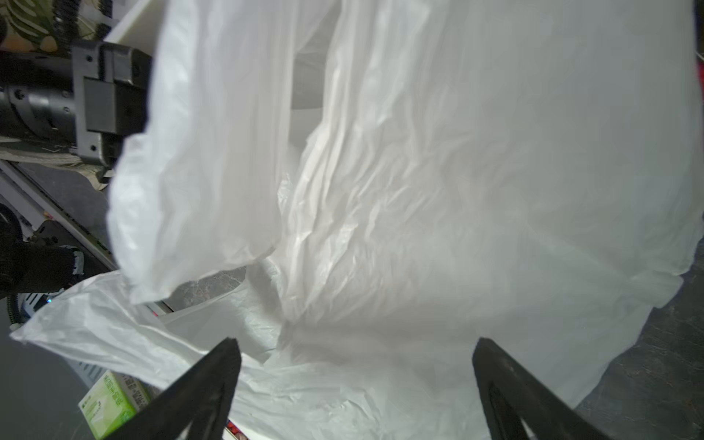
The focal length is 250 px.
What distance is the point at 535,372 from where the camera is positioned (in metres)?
0.210

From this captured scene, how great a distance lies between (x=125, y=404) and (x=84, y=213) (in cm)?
29.8

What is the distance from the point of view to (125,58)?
0.140 meters

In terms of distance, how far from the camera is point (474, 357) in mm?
96

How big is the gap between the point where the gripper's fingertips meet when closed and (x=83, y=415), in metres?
0.437

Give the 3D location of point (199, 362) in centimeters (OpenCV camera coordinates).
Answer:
(-4.8, 4.4, 7.6)

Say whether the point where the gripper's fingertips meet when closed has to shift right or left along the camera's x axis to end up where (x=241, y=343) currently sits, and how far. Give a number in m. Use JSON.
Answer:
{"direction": "left", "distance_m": 0.098}

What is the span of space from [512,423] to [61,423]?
550mm

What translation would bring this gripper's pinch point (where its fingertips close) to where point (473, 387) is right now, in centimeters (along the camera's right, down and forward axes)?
(9.8, 8.5, 10.8)

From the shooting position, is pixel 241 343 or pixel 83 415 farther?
pixel 83 415

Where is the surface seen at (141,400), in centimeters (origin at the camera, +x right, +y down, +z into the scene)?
(-27.1, 22.4, 31.3)

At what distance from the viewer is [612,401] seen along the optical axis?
0.257 metres

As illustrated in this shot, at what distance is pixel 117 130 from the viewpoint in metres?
0.143

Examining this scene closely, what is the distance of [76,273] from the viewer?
370 mm

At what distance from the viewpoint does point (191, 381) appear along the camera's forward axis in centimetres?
7.0

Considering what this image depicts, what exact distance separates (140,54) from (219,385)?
17.6 centimetres

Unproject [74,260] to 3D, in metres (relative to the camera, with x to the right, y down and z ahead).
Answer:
(-0.424, 0.069, 0.373)

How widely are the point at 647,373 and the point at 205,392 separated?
41.2 cm

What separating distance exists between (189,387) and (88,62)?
0.561ft

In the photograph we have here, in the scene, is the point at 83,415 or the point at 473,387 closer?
the point at 473,387

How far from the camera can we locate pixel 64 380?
34.6cm

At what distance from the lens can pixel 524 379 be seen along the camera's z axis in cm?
7.2

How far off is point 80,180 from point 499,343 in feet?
2.169
